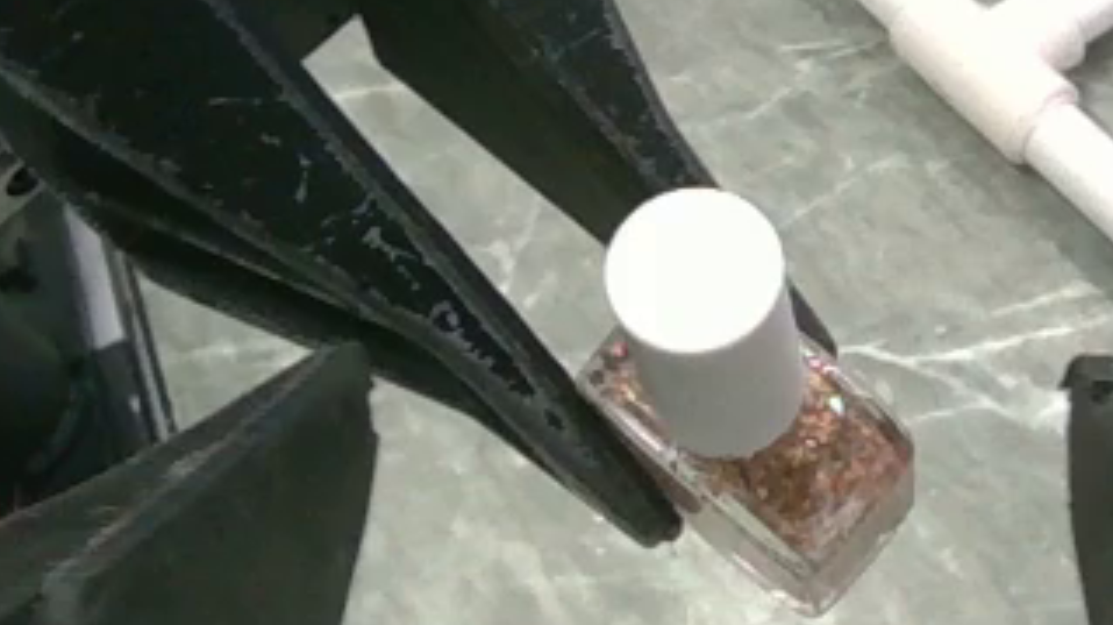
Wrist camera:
Treated as a south-up map, would the bottle at (776, 448) lie to the north of the white cap at (692, 256)? yes
In a left-to-right mirrored copy of this picture, which half holds the bottle at (776, 448): left or right? left
